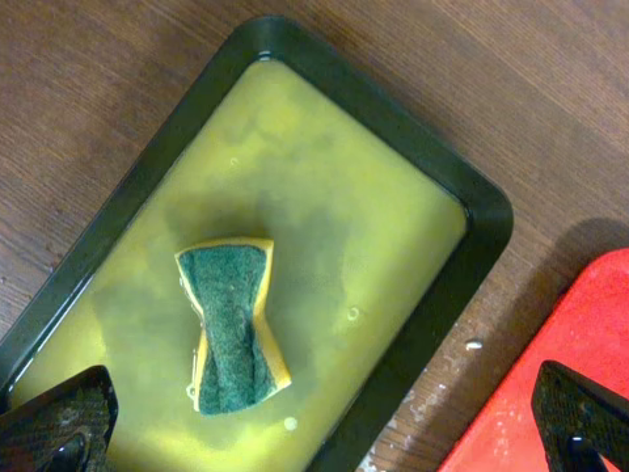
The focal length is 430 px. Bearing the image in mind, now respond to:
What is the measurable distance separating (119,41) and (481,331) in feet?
0.953

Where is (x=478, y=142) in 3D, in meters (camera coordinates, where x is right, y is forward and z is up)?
(0.111, 0.283, 0.063)

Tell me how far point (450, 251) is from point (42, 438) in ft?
0.809

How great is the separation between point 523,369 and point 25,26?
374 mm

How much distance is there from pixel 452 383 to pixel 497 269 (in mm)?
83

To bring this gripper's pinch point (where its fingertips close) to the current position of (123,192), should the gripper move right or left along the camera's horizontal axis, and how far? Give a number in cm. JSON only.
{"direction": "left", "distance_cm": 9.8}

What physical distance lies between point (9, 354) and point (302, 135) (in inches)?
7.73

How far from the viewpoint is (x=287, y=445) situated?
0.869ft

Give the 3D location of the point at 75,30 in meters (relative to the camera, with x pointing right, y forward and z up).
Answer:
(-0.136, 0.245, 0.117)

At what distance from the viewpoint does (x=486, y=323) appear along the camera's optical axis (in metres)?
0.286

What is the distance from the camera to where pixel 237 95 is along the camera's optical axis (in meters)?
0.255

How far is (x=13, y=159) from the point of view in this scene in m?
0.241

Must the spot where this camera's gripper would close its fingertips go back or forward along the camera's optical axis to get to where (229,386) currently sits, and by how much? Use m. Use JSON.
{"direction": "forward", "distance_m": 0.136}

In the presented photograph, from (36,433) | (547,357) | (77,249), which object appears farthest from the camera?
(547,357)

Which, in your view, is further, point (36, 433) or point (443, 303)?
point (443, 303)

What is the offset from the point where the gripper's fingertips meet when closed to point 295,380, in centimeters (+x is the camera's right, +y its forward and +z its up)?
(-1.4, 17.0, -5.6)

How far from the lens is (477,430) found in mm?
284

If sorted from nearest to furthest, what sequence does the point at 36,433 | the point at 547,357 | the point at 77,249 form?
the point at 36,433 → the point at 77,249 → the point at 547,357

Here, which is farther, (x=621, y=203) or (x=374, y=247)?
(x=621, y=203)

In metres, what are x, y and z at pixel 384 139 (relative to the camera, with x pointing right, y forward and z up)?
(0.044, 0.266, 0.060)

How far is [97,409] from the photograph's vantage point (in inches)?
3.54

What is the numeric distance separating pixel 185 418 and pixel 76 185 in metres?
0.151

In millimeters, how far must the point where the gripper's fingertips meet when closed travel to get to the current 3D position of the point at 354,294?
176

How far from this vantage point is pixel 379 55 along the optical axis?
10.69 inches

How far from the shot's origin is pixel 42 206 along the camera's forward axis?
0.244 metres

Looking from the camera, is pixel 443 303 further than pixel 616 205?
No

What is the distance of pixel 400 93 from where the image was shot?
0.899 ft
